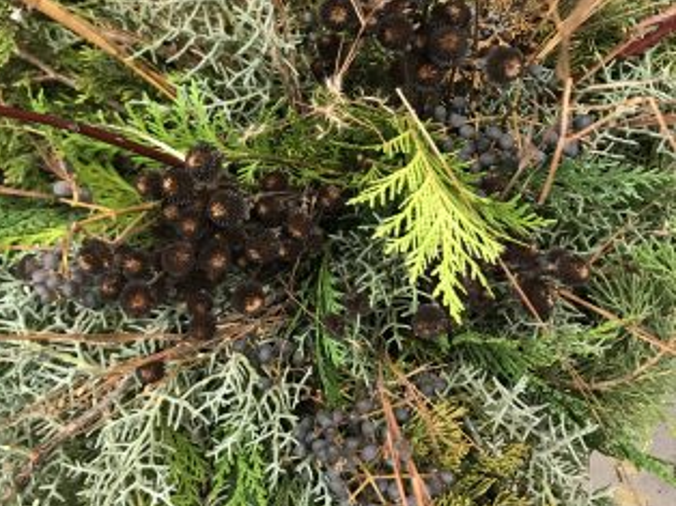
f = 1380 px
Q1. Any idea how far the blue berry cluster at pixel (371, 474) is from the point at (110, 89)?
A. 46.1 cm
B. 29.4 cm
A1. B

Q2. Any idea how far the point at (433, 410) is from the green arborvitae sprig at pixel (438, 214)?
A. 22.7 cm
B. 13.7 cm
A2. B

Q3. Any idea how far the point at (438, 392) is from the point at (317, 181)?
A. 7.1 cm
B. 15.2 cm
C. 32.7 cm
A3. B

Q4. What depth would a depth sensor at the camera report for the green arborvitae sprig at pixel (438, 214)?
A. 136.4 cm
B. 44.4 cm
C. 77.9 cm
D. 25.4 cm
A4. C

Q5. So how far away from us is the blue berry cluster at pixel (371, 474) in this picture?
A. 83.0 cm
B. 50.3 cm
A5. A

